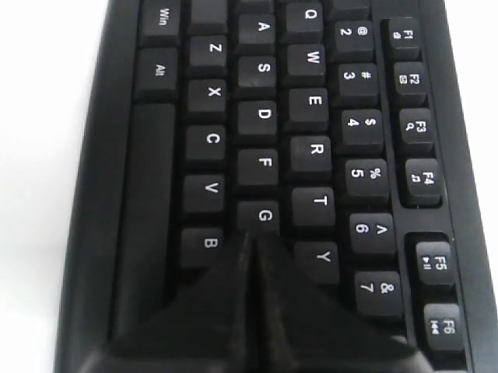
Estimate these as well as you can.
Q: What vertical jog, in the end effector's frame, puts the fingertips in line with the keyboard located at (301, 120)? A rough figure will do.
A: up by 42 mm
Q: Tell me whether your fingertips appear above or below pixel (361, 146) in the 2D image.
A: below
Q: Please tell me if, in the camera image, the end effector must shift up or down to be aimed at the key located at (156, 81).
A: up
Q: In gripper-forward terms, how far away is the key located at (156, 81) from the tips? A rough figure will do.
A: about 50 mm
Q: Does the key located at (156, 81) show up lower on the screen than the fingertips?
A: no
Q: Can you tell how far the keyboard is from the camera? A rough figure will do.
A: about 140 mm
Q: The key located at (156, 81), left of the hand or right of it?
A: left
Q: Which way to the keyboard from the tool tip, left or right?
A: right
